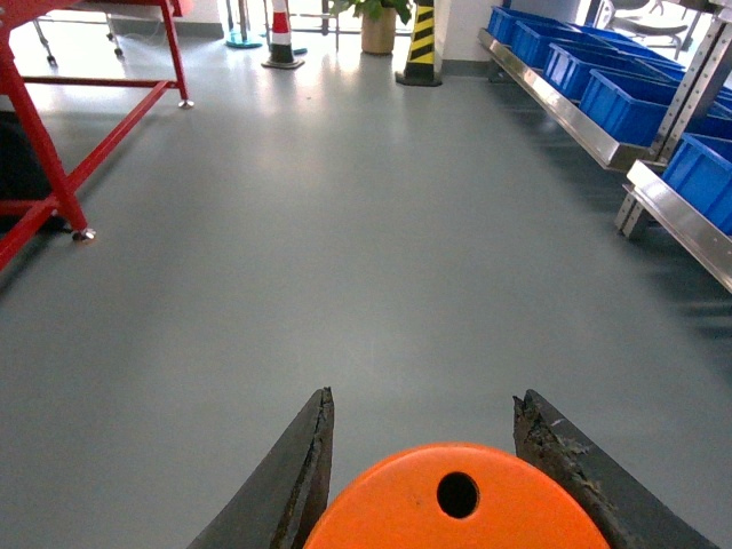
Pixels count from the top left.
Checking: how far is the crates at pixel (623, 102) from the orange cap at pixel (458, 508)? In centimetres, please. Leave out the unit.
204.8
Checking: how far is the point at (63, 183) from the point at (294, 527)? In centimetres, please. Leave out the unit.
183.8
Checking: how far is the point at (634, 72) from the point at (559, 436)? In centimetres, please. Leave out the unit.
284.8
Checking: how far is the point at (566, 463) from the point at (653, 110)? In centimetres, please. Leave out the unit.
205.2
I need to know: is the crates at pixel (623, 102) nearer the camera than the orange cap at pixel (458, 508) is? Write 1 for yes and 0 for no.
0
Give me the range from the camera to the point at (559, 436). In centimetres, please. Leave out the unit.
7.9
